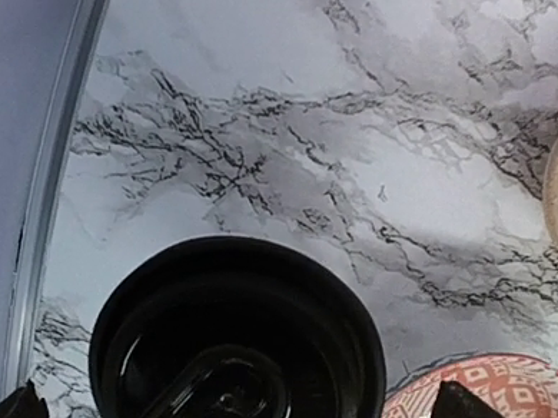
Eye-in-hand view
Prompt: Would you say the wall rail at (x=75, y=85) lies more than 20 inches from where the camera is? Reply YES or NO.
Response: NO.

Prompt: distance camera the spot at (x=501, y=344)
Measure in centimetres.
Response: Around 23.6 centimetres.

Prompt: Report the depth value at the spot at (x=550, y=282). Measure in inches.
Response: Around 9.2 inches.

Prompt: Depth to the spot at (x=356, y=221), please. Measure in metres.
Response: Around 0.241 metres.

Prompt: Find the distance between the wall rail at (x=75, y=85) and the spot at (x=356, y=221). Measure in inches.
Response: Around 7.0 inches.

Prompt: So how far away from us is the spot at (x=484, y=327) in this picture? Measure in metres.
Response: Around 0.236 metres.

